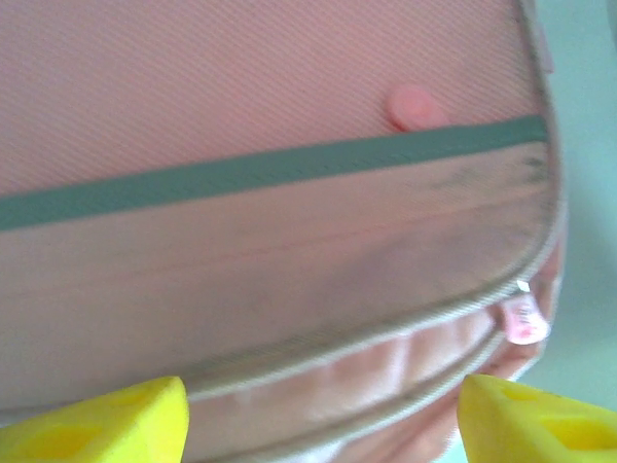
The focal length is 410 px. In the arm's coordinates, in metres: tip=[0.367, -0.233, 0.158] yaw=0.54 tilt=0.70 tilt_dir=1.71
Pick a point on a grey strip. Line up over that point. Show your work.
Grey strip: pixel (200, 180)
Going straight down, the gripper lands at: (294, 377)
Gap right in the picture ≈ -0.030 m
Gap up in the picture ≈ 0.054 m
Picture right, in the arm's axes = (cos(yaw), sin(yaw)) = (cos(0.54), sin(0.54)) = (0.858, 0.514)
Picture up, in the arm's axes = (-sin(yaw), cos(yaw)) = (-0.514, 0.858)
Move = gap right · picture right + gap up · picture up = -0.030 · (0.858, 0.514) + 0.054 · (-0.514, 0.858) = (-0.053, 0.031) m
Goal = tip + move = (0.367, -0.233) + (-0.053, 0.031) = (0.314, -0.202) m
Length of the move = √((-0.053)² + 0.031²) = 0.061 m
Already lined up (within 0.02 m)? 0.061 ≥ 0.02, so no
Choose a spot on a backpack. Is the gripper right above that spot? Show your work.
Backpack: pixel (291, 206)
Going straight down, the gripper lands at: (294, 377)
Gap right in the picture ≈ -0.005 m
Gap up in the picture ≈ 0.048 m
Picture right, in the arm's axes = (cos(yaw), sin(yaw)) = (cos(0.54), sin(0.54)) = (0.858, 0.514)
Picture up, in the arm's axes = (-sin(yaw), cos(yaw)) = (-0.514, 0.858)
Move = gap right · picture right + gap up · picture up = -0.005 · (0.858, 0.514) + 0.048 · (-0.514, 0.858) = (-0.029, 0.039) m
Goal = tip + move = (0.367, -0.233) + (-0.029, 0.039) = (0.338, -0.194) m
Length of the move = √((-0.029)² + 0.039²) = 0.049 m
Lined up (within 0.02 m)? 0.049 ≥ 0.02, so no
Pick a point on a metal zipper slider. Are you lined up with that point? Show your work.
Metal zipper slider: pixel (527, 326)
Going straight down, the gripper lands at: (294, 377)
Gap right in the picture ≈ 0.084 m
Gap up in the picture ≈ 0.014 m
Picture right, in the arm's axes = (cos(yaw), sin(yaw)) = (cos(0.54), sin(0.54)) = (0.858, 0.514)
Picture up, in the arm's axes = (-sin(yaw), cos(yaw)) = (-0.514, 0.858)
Move = gap right · picture right + gap up · picture up = 0.084 · (0.858, 0.514) + 0.014 · (-0.514, 0.858) = (0.065, 0.055) m
Goal = tip + move = (0.367, -0.233) + (0.065, 0.055) = (0.432, -0.178) m
Length of the move = √(0.065² + 0.055²) = 0.085 m
Lined up (within 0.02 m)? 0.085 ≥ 0.02, so no
